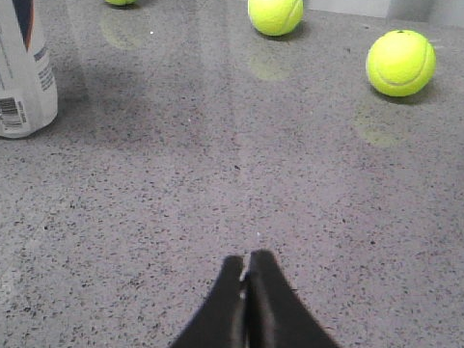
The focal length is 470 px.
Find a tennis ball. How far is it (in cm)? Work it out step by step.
Position in the image: (401, 57)
Edge pixels: (366, 63), (435, 63)
Size in the image = 435 - 366 = 69 px
Real size ~ 6.6 cm
Depth = focal length * real size / size in the image = 470 * 6.6 / 69 = 45.0 cm
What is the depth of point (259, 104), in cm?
47.6
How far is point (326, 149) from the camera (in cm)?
42.5
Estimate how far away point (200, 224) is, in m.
0.348
